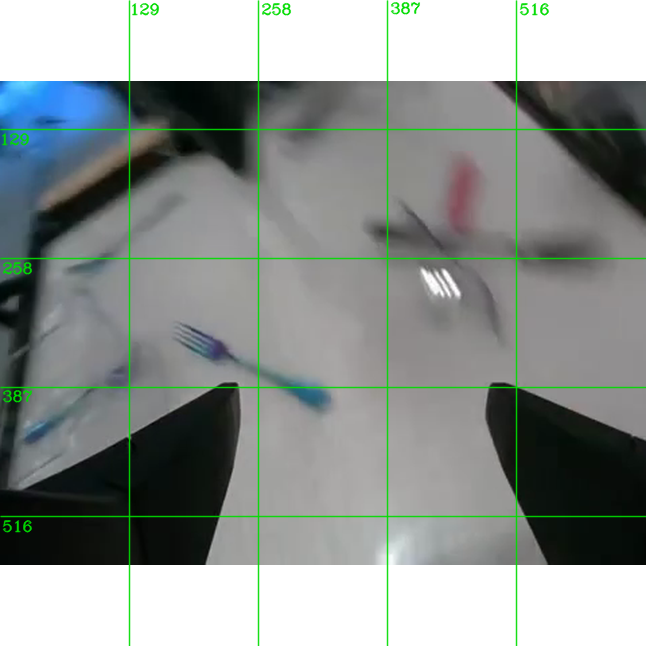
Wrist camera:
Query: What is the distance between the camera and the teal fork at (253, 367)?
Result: about 0.469 m
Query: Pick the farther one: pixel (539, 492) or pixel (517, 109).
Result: pixel (517, 109)
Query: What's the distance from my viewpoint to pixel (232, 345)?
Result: about 0.497 m
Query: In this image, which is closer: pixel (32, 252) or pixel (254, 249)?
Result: pixel (254, 249)
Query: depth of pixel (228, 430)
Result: about 0.096 m
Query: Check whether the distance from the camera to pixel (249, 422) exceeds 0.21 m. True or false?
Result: true
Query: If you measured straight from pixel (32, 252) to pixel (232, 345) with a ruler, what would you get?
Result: about 0.534 m
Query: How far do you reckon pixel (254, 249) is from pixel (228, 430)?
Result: about 0.485 m
